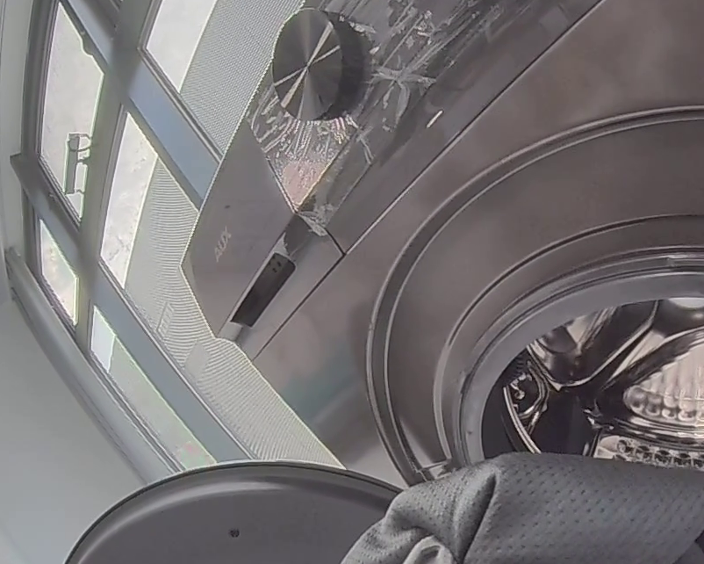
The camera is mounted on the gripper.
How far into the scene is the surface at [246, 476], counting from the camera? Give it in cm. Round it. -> Somewhere near 36 centimeters.
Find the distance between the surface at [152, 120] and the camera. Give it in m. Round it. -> Its depth is about 1.57 meters.
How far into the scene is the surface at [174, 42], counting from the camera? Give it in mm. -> 1528 millimeters, roughly.
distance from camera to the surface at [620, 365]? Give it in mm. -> The surface at [620, 365] sits about 527 millimeters away.
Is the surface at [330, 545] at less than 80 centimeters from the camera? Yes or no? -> yes
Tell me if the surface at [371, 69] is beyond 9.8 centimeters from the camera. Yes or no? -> yes
